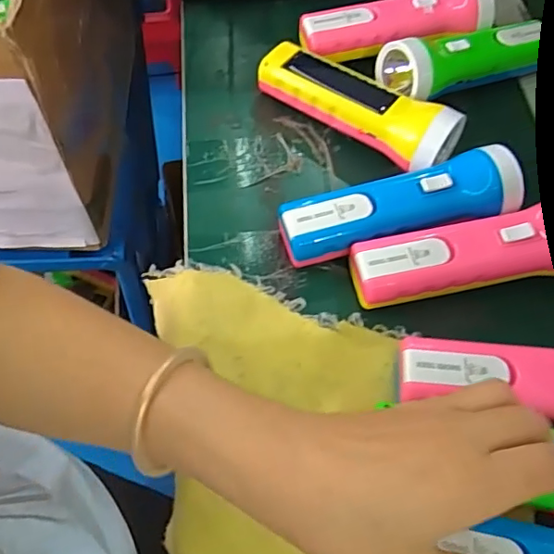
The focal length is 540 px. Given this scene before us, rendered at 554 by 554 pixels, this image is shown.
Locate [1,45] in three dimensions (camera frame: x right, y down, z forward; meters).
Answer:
(-0.180, -0.151, 0.355)

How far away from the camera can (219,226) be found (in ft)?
1.278

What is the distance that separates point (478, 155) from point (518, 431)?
0.211 meters

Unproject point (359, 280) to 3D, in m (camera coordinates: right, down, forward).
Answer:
(0.053, 0.002, 0.346)

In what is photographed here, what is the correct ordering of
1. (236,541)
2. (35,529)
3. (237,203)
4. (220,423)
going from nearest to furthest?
(220,423) → (236,541) → (35,529) → (237,203)

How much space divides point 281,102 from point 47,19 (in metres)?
0.185

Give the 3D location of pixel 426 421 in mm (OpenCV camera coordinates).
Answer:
(63, 61, 228)

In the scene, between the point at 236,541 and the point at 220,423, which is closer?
the point at 220,423

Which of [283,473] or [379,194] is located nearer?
[283,473]

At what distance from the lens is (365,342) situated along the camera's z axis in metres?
0.351

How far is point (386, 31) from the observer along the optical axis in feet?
1.488

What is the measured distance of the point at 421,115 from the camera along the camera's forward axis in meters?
0.385

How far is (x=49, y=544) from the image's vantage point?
34.6 centimetres

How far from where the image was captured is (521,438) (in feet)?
0.741

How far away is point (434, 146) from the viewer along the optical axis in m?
0.384

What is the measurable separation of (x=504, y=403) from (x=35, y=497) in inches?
11.19

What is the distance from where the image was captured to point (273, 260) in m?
0.378

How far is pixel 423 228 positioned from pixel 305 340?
0.109m

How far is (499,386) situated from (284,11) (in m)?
0.404

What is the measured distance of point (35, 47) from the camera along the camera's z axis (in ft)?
1.247

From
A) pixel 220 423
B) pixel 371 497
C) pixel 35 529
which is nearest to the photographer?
pixel 371 497

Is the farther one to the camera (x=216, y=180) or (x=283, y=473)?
(x=216, y=180)
